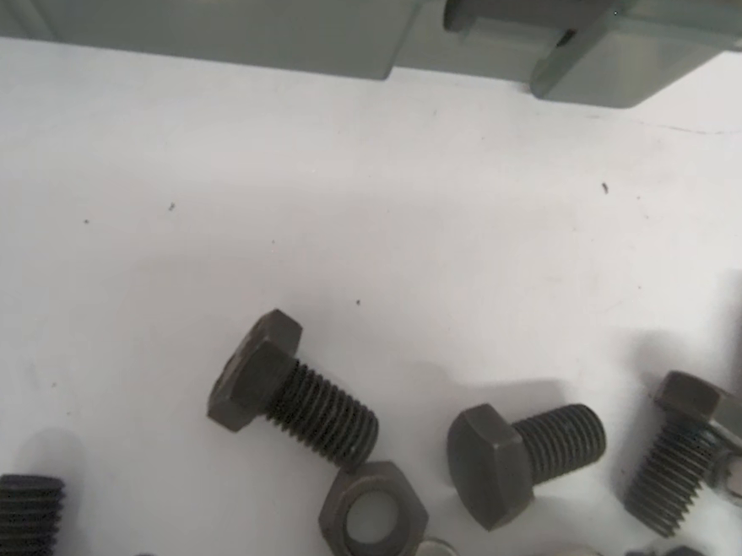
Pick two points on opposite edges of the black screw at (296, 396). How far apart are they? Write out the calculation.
Actual size ≈ 3.5 cm
Edges: (232, 356), (374, 444)
Size in the image = sqrt((374 - 232)^2 + (444 - 356)^2) = 167 px
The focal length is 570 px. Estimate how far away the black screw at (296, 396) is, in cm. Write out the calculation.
Depth = focal length * actual size / size in the image = 570 * 3.5 / 167 = 11.9 cm
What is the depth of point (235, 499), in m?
0.12
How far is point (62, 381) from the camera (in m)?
0.12
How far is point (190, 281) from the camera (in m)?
0.13
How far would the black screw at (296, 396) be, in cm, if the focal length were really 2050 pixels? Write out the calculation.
Depth = focal length * actual size / size in the image = 2050 * 3.5 / 167 = 43.0 cm
